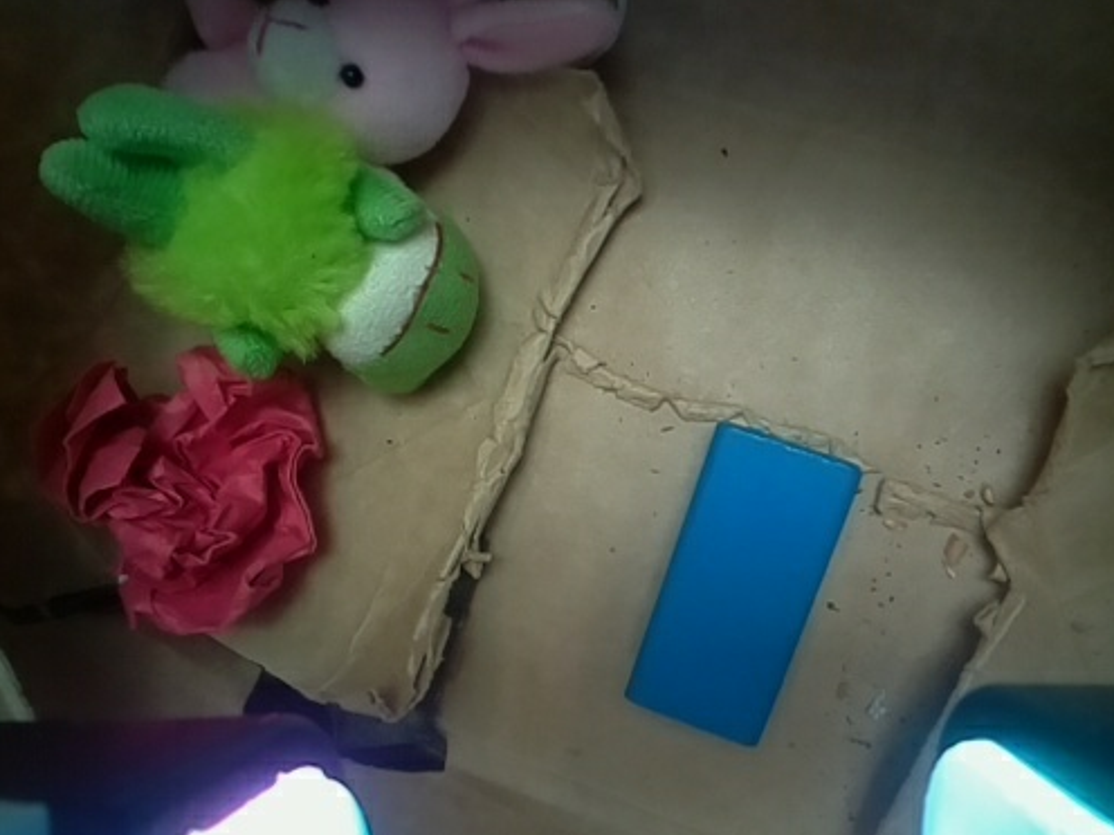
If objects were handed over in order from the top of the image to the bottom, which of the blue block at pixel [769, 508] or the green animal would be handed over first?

the green animal

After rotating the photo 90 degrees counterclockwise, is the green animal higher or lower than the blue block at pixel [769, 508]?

lower

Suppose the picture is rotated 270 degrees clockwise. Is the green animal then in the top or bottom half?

bottom

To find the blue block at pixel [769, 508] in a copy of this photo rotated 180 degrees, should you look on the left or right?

left

